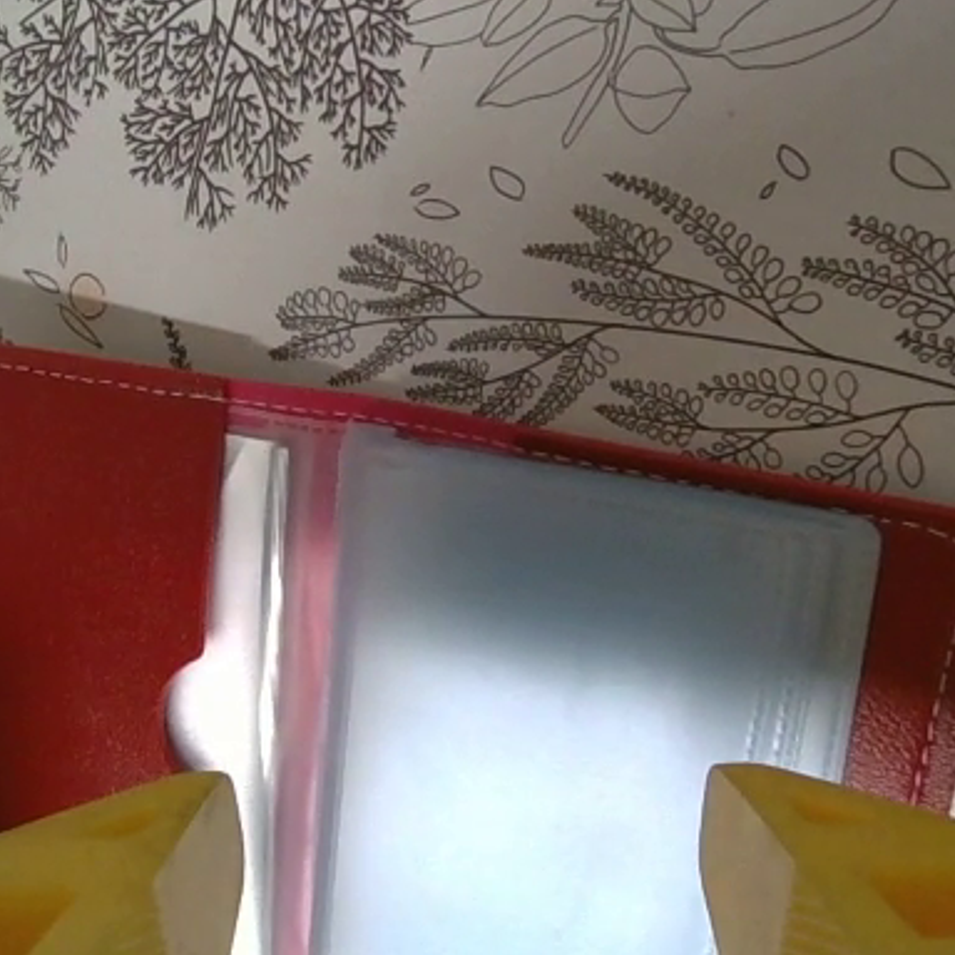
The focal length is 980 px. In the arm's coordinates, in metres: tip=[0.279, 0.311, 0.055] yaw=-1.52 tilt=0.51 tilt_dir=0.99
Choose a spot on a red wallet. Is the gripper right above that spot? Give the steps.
Red wallet: pixel (58, 478)
Going straight down, the gripper lands at: (583, 678)
Error right in the image: about -0.081 m
Error up in the image: about 0.023 m
Image right, in the arm's axes = (cos(yaw), sin(yaw)) = (cos(-1.52), sin(-1.52)) = (0.051, -0.999)
Image up, in the arm's axes = (-sin(yaw), cos(yaw)) = (0.999, 0.051)
Move = error right * image right + error up * image up = -0.081 * (0.051, -0.999) + 0.023 * (0.999, 0.051) = (0.019, 0.082) m
Target = tip + move = (0.279, 0.311) + (0.019, 0.082) = (0.298, 0.393) m
Length of the move = sqrt(0.019^2 + 0.082^2) = 0.084 m
Lined up (within 0.02 m)? 0.084 >= 0.02, so no
